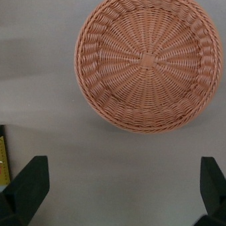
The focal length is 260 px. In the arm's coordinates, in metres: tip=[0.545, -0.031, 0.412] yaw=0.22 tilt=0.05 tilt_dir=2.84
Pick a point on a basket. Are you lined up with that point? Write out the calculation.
Basket: at (149, 58)
Spot straight below the gripper: (147, 75)
Gap right in the picture ≈ 0.004 m
Gap up in the picture ≈ 0.038 m
Picture right, in the arm's axes = (cos(yaw), sin(yaw)) = (cos(0.22), sin(0.22)) = (0.976, 0.218)
Picture up, in the arm's axes = (-sin(yaw), cos(yaw)) = (-0.218, 0.976)
Move = gap right × picture right + gap up × picture up = 0.004 × (0.976, 0.218) + 0.038 × (-0.218, 0.976) = (-0.004, 0.038) m
Goal = tip + move = (0.545, -0.031) + (-0.004, 0.038) = (0.541, 0.007) m
Distance to move = √((-0.004)² + 0.038²) = 0.038 m
Lined up (within 0.02 m)? 0.038 ≥ 0.02, so no
